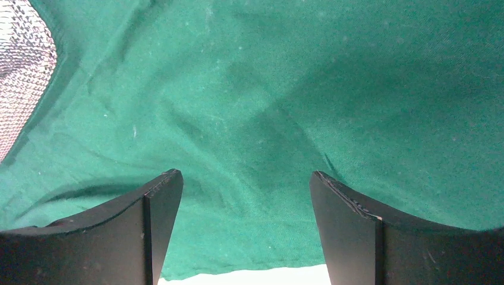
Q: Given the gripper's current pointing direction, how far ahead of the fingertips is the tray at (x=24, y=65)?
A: About 15.4 centimeters
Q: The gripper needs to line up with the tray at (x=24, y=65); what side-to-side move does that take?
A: Left 23.6 centimeters
